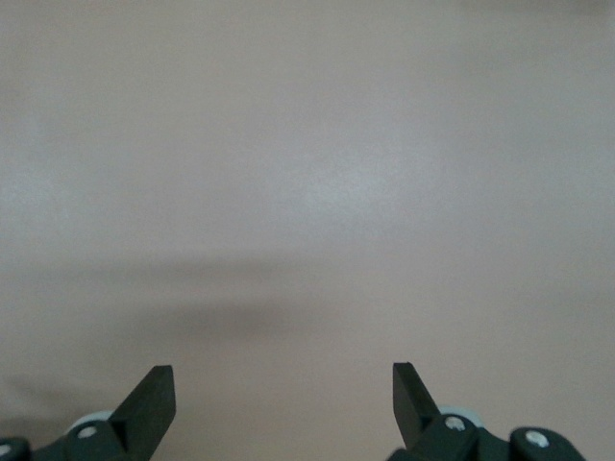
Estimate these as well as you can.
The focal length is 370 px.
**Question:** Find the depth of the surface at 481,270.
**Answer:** 56.7 cm

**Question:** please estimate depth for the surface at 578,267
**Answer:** 57.2 cm

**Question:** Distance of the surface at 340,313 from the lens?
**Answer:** 56.2 cm

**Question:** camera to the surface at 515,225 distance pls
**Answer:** 56.5 cm

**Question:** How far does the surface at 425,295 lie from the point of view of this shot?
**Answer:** 56.5 cm

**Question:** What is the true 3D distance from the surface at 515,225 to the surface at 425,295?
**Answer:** 17.5 cm

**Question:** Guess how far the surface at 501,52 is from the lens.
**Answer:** 55.4 cm

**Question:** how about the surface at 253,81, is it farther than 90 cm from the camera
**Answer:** nope

